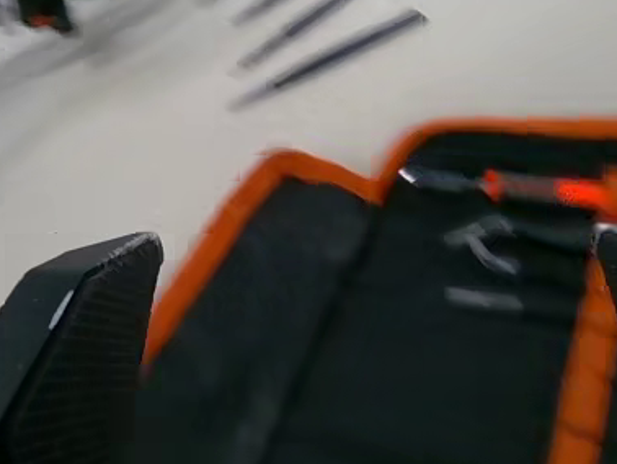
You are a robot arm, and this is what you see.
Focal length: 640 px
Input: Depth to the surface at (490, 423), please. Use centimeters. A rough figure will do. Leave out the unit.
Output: 19
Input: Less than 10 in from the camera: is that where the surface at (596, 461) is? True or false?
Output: true
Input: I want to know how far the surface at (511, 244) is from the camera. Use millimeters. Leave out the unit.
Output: 227
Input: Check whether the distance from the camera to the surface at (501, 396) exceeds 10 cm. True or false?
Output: true
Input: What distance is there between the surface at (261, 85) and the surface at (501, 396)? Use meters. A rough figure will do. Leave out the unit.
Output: 0.24
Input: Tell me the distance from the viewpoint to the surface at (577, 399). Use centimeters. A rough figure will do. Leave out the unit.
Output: 18
